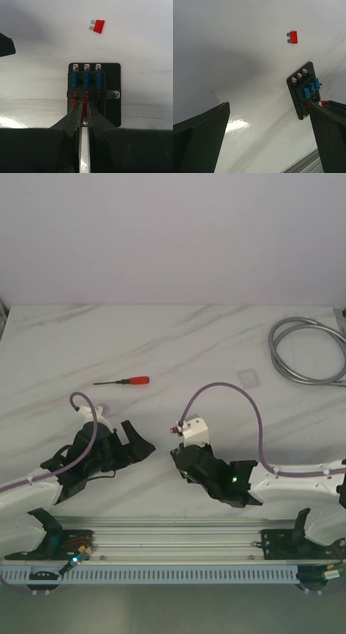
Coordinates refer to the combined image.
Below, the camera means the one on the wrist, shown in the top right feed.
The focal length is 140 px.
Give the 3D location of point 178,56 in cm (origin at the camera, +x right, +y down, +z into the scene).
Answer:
(-7.3, -2.7, 13.3)

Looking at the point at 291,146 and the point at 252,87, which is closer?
the point at 252,87

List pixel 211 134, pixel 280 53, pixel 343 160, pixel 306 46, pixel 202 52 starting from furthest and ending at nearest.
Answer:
1. pixel 306 46
2. pixel 280 53
3. pixel 202 52
4. pixel 211 134
5. pixel 343 160

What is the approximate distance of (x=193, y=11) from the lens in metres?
0.14

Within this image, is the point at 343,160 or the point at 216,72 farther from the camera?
the point at 216,72

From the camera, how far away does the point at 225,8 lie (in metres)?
0.15

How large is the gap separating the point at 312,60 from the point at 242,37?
0.15 m

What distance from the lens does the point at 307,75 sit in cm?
23.8

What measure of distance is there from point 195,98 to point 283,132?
15.0cm

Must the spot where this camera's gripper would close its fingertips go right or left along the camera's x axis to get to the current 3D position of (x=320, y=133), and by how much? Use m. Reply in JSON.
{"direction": "right", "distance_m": 0.045}

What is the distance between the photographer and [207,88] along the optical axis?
15.1 centimetres

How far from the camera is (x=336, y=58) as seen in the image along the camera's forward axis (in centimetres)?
31.3

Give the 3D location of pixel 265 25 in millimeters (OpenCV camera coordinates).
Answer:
(8, -80, 185)

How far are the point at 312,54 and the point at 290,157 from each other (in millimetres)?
191

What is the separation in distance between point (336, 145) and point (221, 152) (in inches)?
5.27

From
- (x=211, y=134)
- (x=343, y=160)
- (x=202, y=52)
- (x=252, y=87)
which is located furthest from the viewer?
(x=252, y=87)

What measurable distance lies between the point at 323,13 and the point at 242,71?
0.681 feet

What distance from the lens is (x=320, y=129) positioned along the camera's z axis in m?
0.11

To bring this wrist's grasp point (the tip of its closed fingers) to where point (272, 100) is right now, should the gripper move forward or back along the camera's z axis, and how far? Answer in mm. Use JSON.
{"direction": "forward", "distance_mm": 58}

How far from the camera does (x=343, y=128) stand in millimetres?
75

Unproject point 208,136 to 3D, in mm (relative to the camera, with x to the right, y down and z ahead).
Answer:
(-39, 38, 110)

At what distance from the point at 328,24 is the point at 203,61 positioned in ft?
0.84

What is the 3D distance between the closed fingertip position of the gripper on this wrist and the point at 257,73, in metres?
0.05

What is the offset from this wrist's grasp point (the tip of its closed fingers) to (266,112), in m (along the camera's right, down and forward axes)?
(0.007, 0.019, 0.054)

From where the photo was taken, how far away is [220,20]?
150 millimetres

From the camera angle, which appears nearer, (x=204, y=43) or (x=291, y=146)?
(x=204, y=43)
